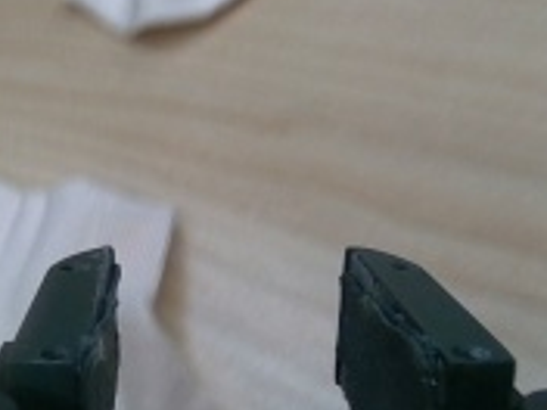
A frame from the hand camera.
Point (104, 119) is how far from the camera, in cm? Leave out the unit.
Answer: 19.6
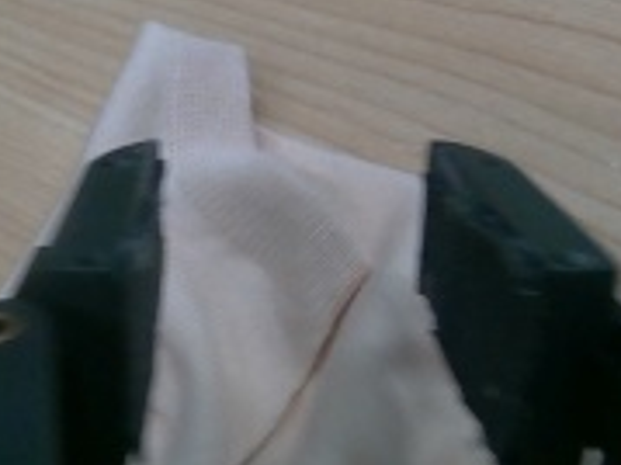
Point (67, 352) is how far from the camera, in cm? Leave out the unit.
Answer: 7.2
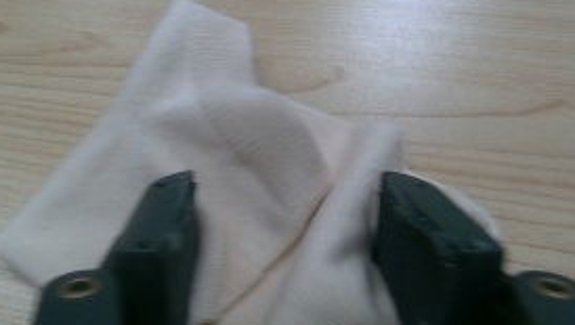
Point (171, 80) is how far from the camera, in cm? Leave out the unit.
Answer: 11.7
